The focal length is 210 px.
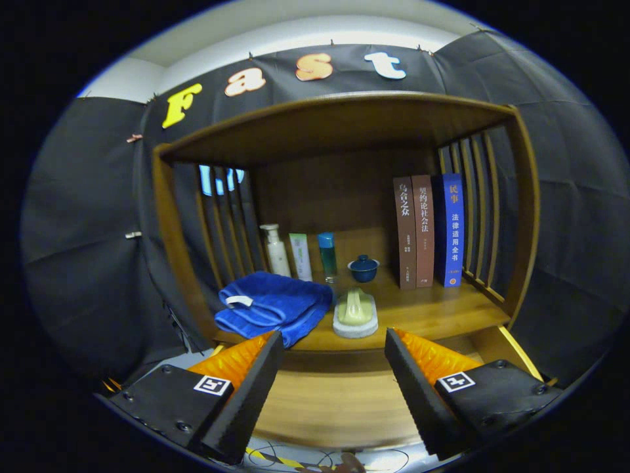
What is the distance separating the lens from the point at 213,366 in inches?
3.28

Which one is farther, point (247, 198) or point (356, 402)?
point (247, 198)

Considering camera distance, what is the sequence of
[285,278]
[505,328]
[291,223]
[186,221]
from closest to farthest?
[505,328] → [285,278] → [291,223] → [186,221]

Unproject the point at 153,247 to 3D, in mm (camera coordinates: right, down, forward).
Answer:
(-985, 64, 1025)

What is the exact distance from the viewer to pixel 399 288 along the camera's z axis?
434mm

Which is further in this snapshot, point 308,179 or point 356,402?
point 308,179

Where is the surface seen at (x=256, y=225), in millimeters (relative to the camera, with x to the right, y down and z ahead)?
(-168, -36, 599)

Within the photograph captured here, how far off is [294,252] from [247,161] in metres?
0.293

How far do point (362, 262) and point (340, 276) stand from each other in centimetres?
9.0

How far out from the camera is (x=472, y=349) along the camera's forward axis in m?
0.287

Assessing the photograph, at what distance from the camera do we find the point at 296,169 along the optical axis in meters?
0.592

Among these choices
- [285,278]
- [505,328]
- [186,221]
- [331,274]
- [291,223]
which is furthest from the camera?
[186,221]

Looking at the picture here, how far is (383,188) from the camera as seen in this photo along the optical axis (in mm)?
555

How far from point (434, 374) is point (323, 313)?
33.1 cm

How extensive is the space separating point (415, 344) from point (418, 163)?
571mm

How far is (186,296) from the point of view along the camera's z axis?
12.14 inches

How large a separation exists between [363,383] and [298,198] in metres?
0.547

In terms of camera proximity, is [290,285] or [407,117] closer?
[407,117]

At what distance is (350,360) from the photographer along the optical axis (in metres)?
0.361

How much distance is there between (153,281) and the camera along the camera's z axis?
3.408 ft

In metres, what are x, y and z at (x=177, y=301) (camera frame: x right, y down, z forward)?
(-0.894, 0.459, 1.110)

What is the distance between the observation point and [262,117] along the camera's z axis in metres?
0.232

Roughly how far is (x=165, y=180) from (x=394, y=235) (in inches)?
22.27
